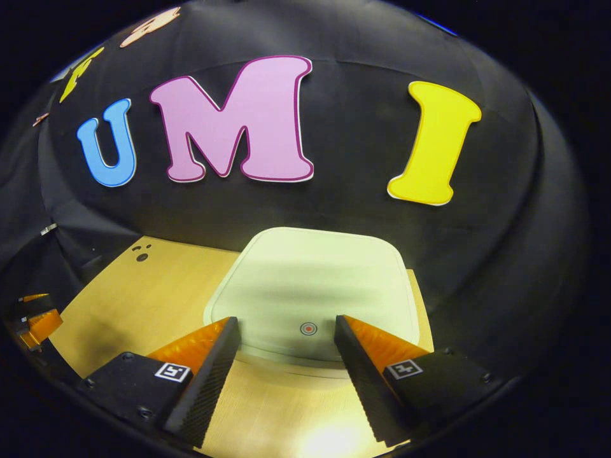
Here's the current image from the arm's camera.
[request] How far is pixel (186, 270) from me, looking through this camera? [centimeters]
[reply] 55.7 cm
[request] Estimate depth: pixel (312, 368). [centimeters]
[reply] 12.7 cm
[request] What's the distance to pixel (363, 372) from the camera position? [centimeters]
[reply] 7.7 cm
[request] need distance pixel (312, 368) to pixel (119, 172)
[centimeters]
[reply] 66.1 cm
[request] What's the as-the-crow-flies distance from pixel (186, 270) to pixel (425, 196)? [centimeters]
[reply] 69.4 cm
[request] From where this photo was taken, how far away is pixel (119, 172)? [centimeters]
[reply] 37.4 cm
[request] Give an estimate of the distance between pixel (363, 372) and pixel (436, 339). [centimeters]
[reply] 75.3 cm
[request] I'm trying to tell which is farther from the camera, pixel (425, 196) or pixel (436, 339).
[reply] Pixel (436, 339)
